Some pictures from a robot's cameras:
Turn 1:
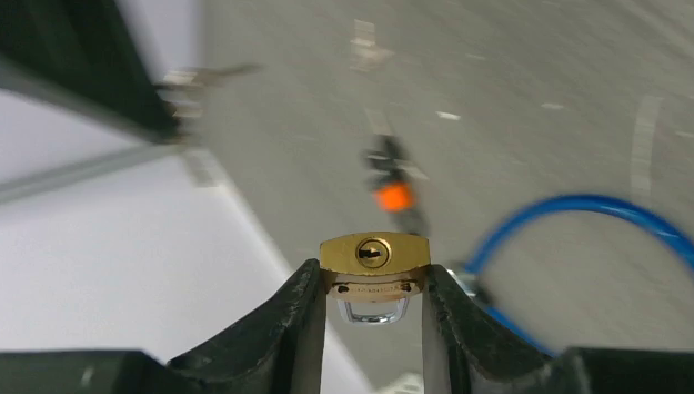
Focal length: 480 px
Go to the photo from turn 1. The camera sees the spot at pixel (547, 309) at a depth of 41.9 cm.
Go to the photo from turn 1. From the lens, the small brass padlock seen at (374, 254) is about 12.8 cm away.
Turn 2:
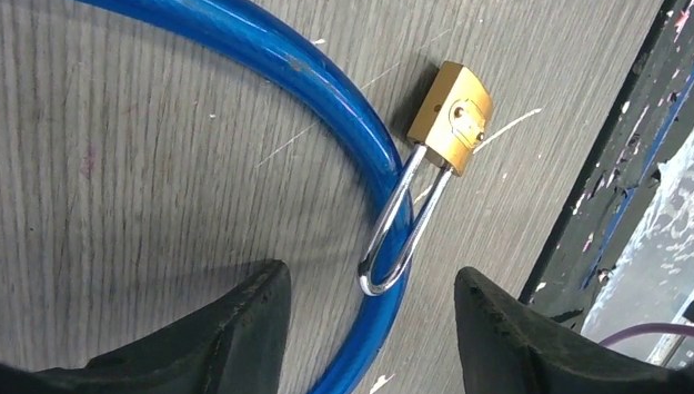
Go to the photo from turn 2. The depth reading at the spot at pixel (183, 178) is 11.7 cm.
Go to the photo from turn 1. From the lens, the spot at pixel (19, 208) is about 87.8 cm away.
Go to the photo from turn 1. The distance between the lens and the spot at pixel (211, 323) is 82.2 cm.
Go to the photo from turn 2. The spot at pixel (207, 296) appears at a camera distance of 13.9 cm.
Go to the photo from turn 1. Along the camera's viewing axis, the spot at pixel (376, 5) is 46.6 cm out.
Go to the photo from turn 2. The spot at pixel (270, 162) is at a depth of 12.9 cm.
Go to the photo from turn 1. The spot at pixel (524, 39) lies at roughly 35.4 cm from the camera.
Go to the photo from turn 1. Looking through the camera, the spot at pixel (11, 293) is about 78.6 cm away.
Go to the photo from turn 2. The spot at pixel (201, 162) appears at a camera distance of 11.8 cm.
